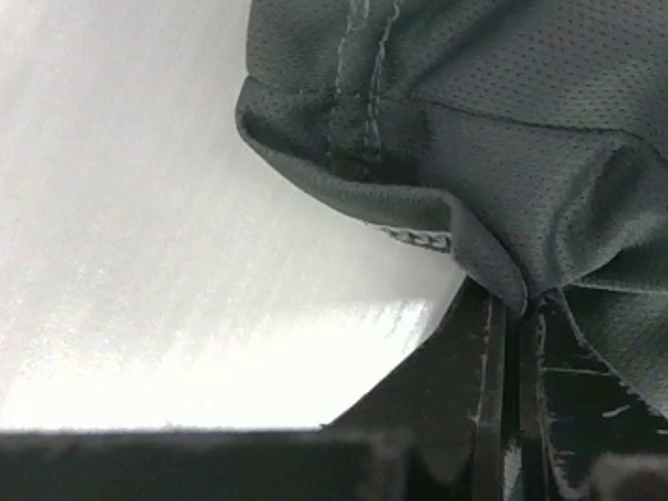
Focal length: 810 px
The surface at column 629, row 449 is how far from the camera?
1.3 in
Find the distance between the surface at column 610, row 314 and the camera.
5.3 in
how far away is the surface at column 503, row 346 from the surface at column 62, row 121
2.9 in
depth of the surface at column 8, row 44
4.9 in
